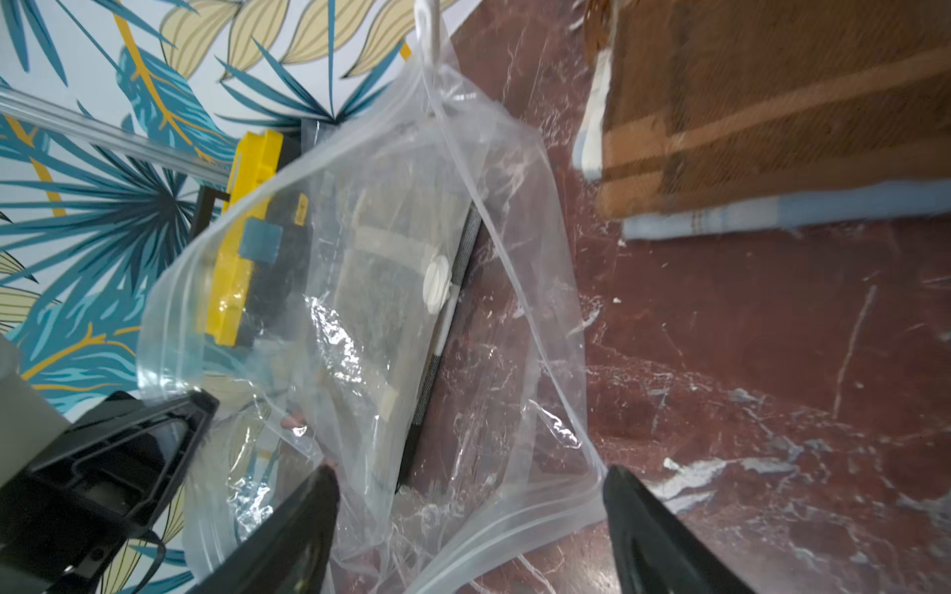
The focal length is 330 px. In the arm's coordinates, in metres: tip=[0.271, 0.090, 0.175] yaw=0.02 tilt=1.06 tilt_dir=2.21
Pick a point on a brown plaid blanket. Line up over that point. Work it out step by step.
Brown plaid blanket: at (772, 113)
Where the gripper would land: (664, 446)
Offset right in the image ≈ 0.086 m
Offset up in the image ≈ 0.137 m
Image right, in the arm's axes = (cos(yaw), sin(yaw)) = (cos(0.02), sin(0.02)) = (1.000, 0.020)
Image up, in the arm's axes = (-sin(yaw), cos(yaw)) = (-0.020, 1.000)
Move = offset right × image right + offset up × image up = 0.086 × (1.000, 0.020) + 0.137 × (-0.020, 1.000) = (0.083, 0.139) m
New position = tip + move = (0.271, 0.090) + (0.083, 0.139) = (0.354, 0.229) m
Distance to move = √(0.083² + 0.139²) = 0.162 m
Lined up before the move (within 0.02 m)? 0.162 ≥ 0.02, so no
